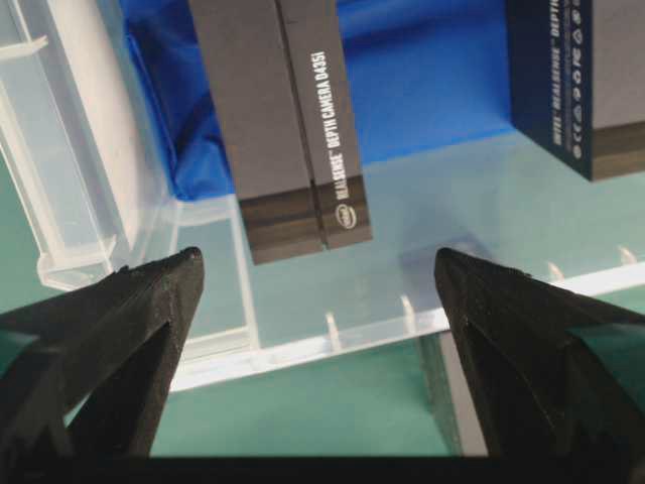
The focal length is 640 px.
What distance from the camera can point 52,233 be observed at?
8.28 inches

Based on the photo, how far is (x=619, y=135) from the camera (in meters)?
0.280

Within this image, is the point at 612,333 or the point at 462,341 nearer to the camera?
the point at 612,333

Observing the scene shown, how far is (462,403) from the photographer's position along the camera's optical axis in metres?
0.361

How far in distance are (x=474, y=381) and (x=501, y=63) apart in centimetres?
25.2

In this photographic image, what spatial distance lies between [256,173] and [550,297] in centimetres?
15.9

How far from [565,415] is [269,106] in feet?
0.589

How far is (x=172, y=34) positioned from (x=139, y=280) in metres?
0.216

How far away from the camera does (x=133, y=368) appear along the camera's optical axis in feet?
0.446

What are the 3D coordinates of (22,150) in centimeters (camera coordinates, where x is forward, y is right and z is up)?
(19.8, -9.0, 2.7)

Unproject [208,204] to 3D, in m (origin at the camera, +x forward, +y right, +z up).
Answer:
(0.361, -0.058, 0.019)

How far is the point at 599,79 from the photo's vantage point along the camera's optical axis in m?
0.268

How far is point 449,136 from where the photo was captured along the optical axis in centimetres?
36.3

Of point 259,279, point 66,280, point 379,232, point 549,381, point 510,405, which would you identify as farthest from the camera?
point 379,232

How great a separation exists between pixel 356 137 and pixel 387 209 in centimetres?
7.3

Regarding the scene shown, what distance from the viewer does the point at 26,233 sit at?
1.225ft

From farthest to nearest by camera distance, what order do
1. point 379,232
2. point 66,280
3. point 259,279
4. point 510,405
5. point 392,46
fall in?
point 392,46
point 379,232
point 259,279
point 66,280
point 510,405

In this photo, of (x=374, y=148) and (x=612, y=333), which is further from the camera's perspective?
(x=374, y=148)

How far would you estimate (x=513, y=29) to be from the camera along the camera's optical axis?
33.0 centimetres

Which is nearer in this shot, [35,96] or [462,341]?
[462,341]

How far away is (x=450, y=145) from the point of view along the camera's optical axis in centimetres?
36.5

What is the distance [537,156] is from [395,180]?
76mm

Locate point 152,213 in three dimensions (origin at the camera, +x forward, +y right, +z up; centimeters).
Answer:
(29.1, -7.2, 1.1)
